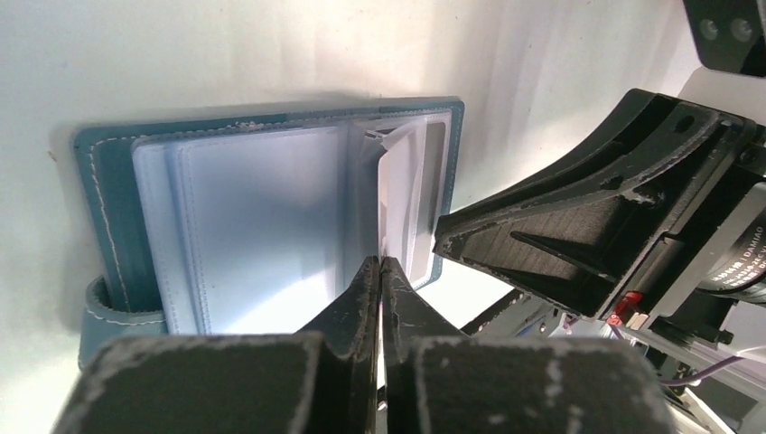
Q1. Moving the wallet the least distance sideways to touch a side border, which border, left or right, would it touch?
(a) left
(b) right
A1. a

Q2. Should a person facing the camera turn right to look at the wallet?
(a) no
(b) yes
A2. b

